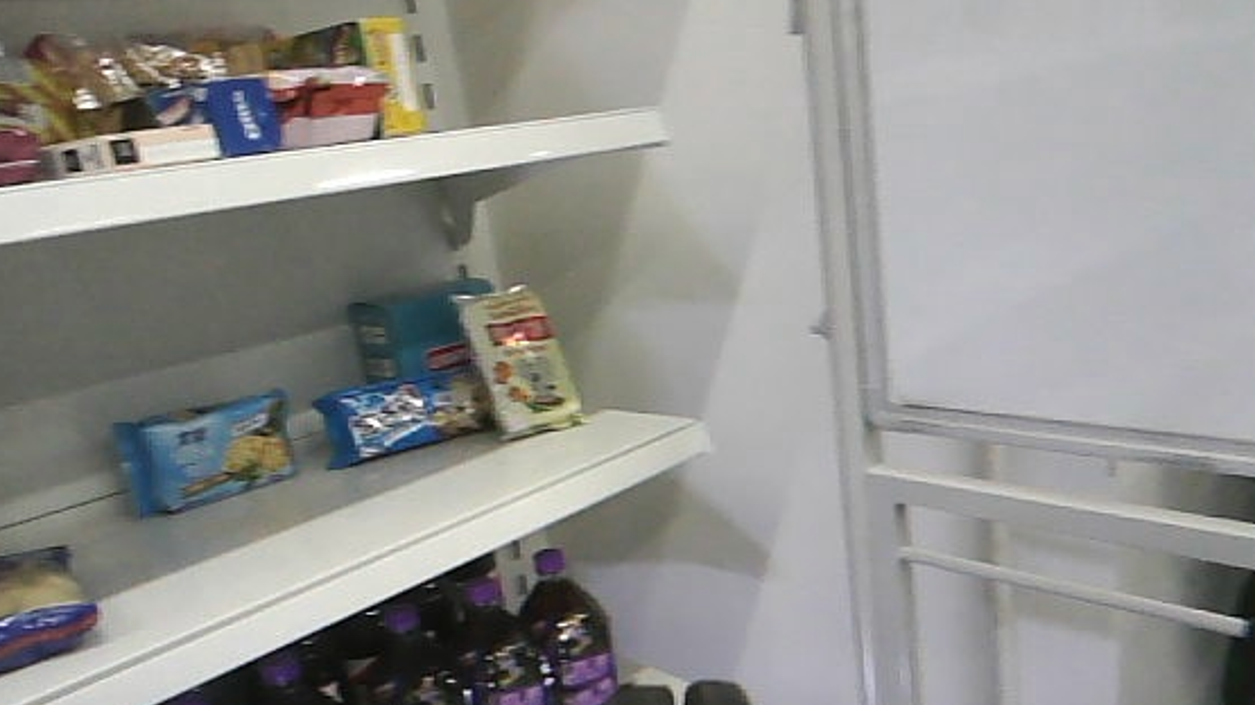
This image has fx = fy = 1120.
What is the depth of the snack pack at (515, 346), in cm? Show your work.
Real size ≈ 15.6 cm
Edge pixels: (497, 292), (544, 429)
Apparent size = √((544 - 497)² + (429 - 292)²) = 145 px
Distance = focal length · real size / apparent size = 1120 · 15.6 / 145 = 120.5 cm
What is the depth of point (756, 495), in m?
1.310
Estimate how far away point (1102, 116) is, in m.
0.691
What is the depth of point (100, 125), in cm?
89.3
